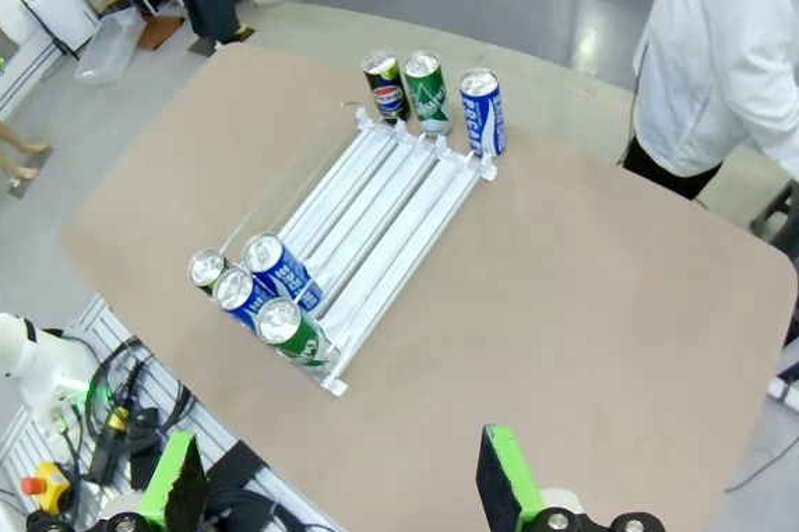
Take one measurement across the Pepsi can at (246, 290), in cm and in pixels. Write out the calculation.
Physical span ≈ 4.7 cm
Opposite edges: (230, 313), (255, 279)
Span in the image = √((255 − 230)² + (313 − 279)²) = 42 px
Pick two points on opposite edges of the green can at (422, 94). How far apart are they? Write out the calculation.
Physical span ≈ 5.2 cm
Opposite edges: (410, 98), (446, 89)
Span in the image = √((446 − 410)² + (98 − 89)²) = 37 px
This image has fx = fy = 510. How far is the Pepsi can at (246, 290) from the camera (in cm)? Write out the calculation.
Distance = focal length × physical span ÷ span in the image = 510 × 4.7 ÷ 42 = 57.1 cm
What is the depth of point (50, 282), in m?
2.27
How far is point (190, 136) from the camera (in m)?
0.94
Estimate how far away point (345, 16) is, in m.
2.44
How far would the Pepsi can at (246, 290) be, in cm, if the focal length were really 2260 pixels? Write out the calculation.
Distance = focal length × physical span ÷ span in the image = 2260 × 4.7 ÷ 42 = 252.9 cm
